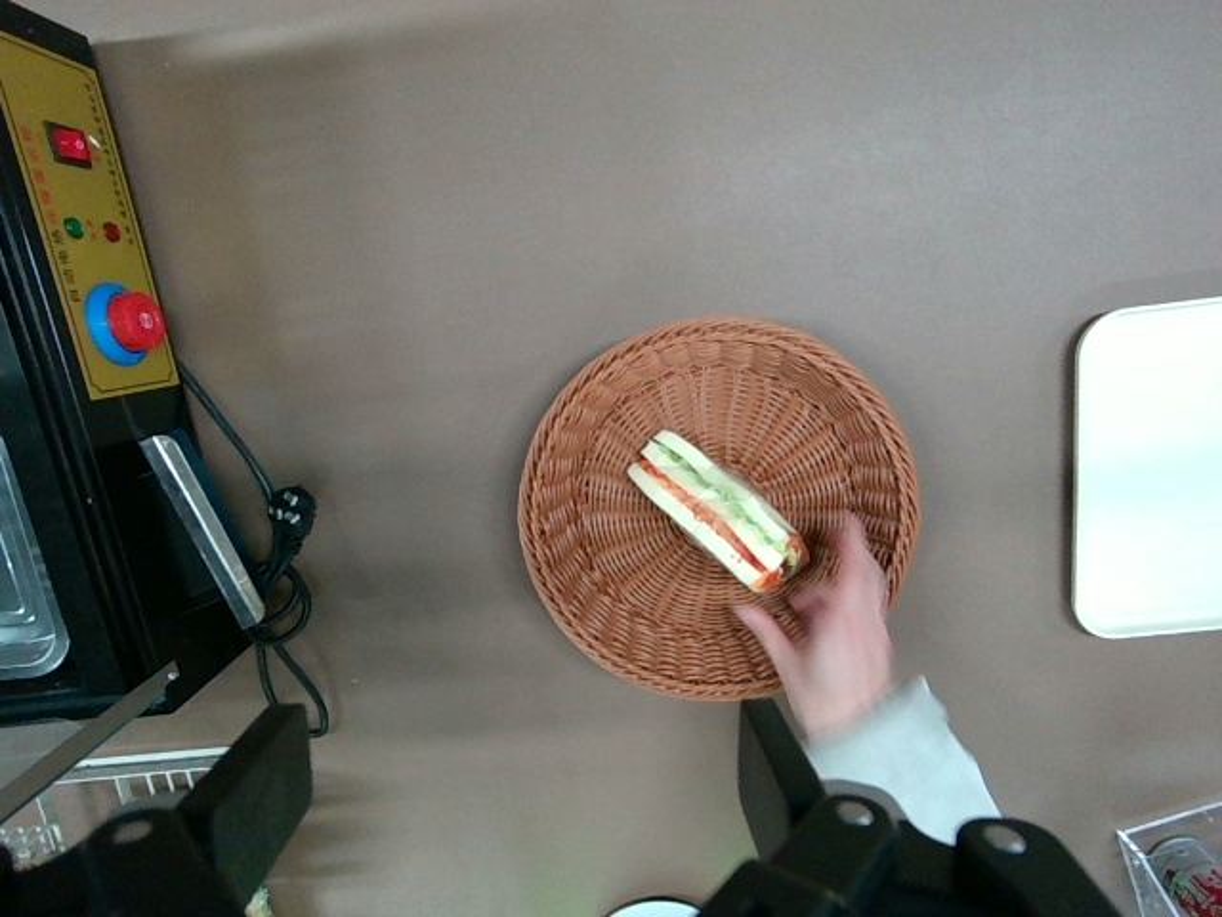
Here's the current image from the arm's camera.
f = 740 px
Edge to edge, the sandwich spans 0.054 meters.
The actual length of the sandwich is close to 0.142 meters.
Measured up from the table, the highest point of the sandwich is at 0.074 meters.
